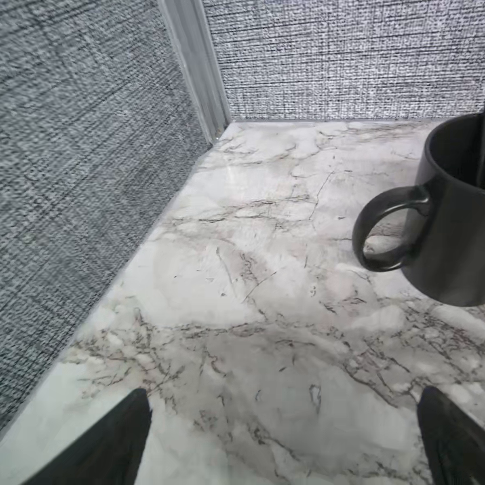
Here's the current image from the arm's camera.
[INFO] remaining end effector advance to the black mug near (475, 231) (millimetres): 74
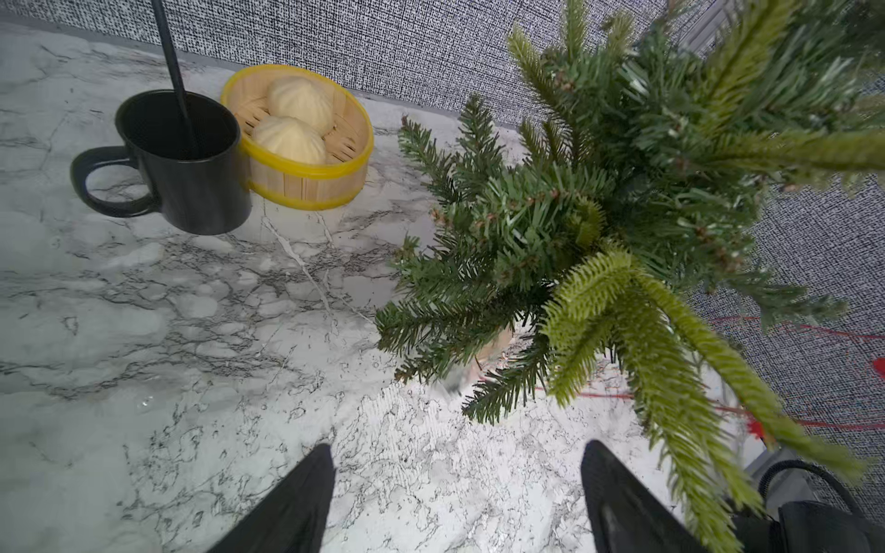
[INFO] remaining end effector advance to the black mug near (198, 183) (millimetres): 210
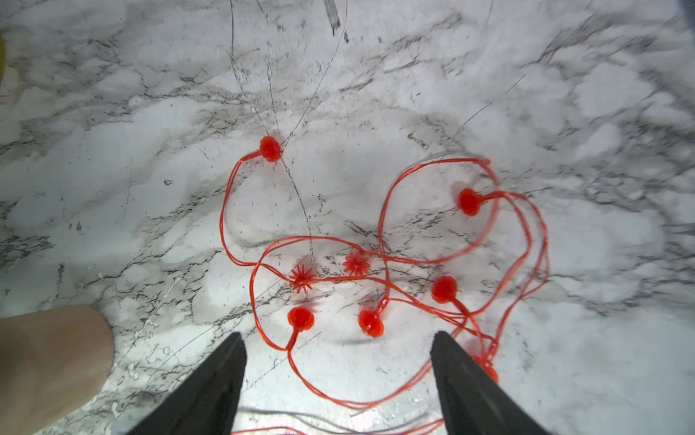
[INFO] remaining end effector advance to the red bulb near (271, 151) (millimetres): 137
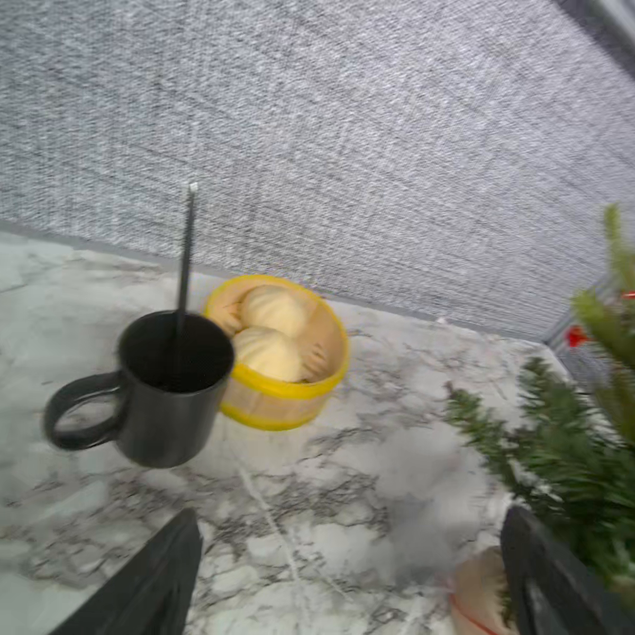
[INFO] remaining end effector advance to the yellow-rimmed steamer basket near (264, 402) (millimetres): 204
